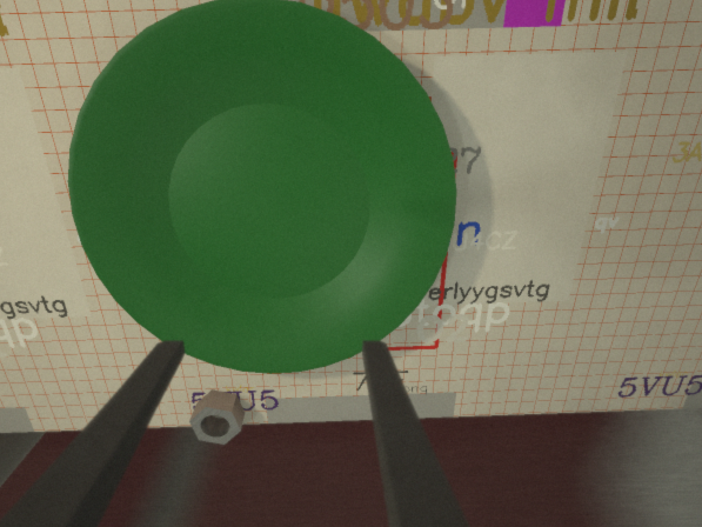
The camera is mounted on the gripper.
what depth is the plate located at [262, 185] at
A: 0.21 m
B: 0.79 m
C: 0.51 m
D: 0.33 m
A
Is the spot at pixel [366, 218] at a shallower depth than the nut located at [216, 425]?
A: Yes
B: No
A
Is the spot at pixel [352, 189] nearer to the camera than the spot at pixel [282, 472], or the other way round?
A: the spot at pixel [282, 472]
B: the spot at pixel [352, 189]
B
